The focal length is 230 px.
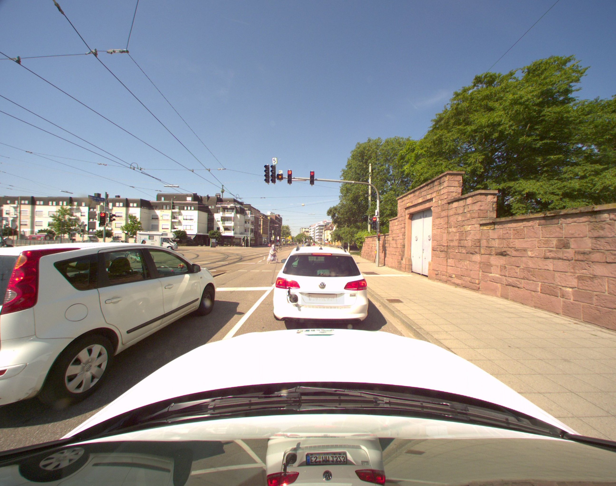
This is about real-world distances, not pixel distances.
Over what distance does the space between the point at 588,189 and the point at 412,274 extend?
816 cm

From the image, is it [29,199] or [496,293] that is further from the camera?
[29,199]

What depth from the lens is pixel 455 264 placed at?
24.6 ft

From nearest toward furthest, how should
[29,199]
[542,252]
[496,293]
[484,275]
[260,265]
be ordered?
[542,252]
[496,293]
[484,275]
[260,265]
[29,199]

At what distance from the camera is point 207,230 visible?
71.0 meters

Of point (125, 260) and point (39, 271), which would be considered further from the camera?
point (125, 260)

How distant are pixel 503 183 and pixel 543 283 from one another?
9389 millimetres

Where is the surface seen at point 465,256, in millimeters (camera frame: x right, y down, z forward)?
(4675, 455, 7050)

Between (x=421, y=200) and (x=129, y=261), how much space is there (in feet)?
33.0

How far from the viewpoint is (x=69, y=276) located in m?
2.24

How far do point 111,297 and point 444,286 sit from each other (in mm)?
8122

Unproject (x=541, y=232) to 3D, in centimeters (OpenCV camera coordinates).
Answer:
(468, -19, 470)

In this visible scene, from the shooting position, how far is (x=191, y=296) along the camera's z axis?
4177 millimetres

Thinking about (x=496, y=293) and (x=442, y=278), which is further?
(x=442, y=278)

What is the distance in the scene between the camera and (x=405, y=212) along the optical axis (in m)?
11.8

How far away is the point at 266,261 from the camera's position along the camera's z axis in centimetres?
1826

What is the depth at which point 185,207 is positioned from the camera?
65313mm

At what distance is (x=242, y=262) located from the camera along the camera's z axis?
17589 mm

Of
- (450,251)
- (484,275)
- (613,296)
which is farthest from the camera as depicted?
(450,251)

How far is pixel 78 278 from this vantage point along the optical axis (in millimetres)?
2334

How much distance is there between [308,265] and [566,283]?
188 inches

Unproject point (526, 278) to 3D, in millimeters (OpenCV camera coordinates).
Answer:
(4696, 807, 5055)

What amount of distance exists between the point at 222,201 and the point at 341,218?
184 feet
